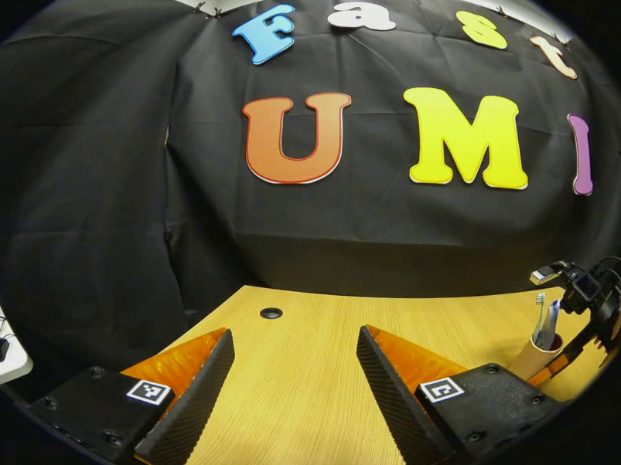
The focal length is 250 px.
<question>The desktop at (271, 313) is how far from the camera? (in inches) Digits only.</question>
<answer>21.8</answer>
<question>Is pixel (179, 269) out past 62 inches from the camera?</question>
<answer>no</answer>
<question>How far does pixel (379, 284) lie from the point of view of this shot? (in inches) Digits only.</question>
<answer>25.4</answer>
